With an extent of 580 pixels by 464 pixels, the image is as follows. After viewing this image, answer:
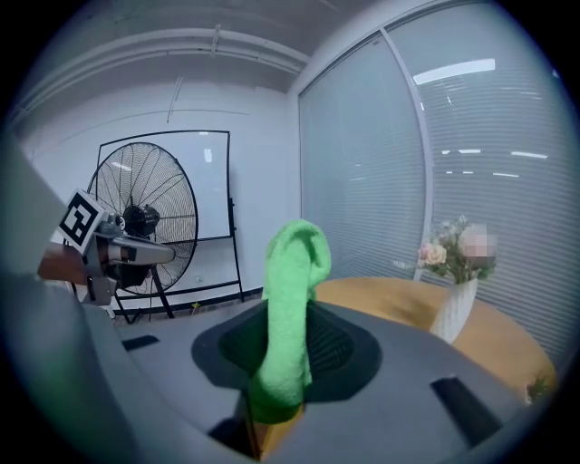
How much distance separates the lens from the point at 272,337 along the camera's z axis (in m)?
0.091

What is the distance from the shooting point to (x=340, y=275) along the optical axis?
1.033 metres

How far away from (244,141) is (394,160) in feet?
4.619

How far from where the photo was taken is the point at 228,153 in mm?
1002

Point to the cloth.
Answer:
(291,308)

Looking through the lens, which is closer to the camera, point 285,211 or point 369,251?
point 369,251

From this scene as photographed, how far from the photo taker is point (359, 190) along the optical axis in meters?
0.828

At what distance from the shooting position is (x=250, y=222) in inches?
57.78

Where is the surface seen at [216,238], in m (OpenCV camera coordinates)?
(-0.629, 0.047, 1.052)

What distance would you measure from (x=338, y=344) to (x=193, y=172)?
1.284 meters

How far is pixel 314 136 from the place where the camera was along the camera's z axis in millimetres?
1144

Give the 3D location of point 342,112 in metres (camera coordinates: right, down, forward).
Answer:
(0.385, -0.928, 0.822)

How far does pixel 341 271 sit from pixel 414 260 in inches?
21.53

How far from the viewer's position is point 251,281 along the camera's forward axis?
1588mm

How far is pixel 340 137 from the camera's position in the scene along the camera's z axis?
890 millimetres

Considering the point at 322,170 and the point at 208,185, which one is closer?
the point at 208,185

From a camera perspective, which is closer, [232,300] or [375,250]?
[375,250]

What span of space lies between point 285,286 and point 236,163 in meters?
1.534
